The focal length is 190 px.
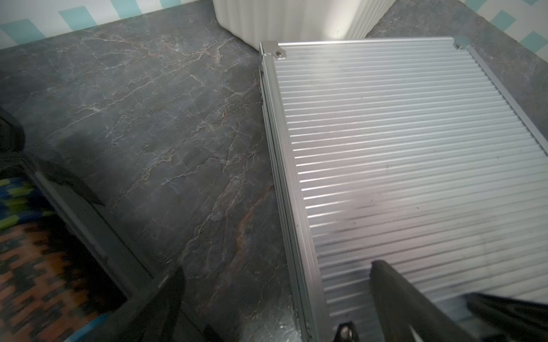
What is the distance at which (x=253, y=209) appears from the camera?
168 millimetres

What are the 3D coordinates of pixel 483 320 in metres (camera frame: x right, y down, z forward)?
(0.104, 0.073, 0.096)

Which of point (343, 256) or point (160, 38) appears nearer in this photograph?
point (343, 256)

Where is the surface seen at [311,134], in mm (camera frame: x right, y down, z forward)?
(24, -20, 130)

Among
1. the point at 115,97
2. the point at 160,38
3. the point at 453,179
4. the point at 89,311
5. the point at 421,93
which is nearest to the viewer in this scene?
the point at 89,311

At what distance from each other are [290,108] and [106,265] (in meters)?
0.138

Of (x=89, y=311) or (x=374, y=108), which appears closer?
(x=89, y=311)

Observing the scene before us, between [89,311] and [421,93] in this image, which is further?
[421,93]

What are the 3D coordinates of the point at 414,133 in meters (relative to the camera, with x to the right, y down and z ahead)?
(0.100, -0.022, 0.138)

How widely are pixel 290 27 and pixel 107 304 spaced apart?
0.240 meters

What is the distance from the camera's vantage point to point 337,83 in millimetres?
151

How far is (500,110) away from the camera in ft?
0.516

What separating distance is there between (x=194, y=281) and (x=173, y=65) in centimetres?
21.4

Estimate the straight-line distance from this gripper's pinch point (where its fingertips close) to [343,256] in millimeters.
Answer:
36

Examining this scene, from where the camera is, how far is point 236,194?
17.1 centimetres

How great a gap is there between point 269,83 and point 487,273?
6.75 inches

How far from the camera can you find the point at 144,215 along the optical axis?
157 millimetres

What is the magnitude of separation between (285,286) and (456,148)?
0.157 metres

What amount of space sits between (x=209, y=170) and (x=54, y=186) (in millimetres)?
95

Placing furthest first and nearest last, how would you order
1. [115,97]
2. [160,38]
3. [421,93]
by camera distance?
1. [160,38]
2. [115,97]
3. [421,93]

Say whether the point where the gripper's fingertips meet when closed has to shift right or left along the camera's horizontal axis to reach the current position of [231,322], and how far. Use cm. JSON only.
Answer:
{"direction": "left", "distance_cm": 3.2}

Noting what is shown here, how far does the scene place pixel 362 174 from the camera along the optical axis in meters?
0.122

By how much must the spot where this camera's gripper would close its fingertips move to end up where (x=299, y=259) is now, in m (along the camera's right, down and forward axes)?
(0.012, -0.005, 0.003)

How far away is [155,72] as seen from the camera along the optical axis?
21.6cm

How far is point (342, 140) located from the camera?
130 millimetres

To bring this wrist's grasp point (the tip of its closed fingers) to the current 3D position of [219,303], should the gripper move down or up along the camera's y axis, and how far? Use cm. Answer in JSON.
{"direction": "down", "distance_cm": 4.4}

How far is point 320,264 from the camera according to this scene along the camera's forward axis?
9.8 centimetres
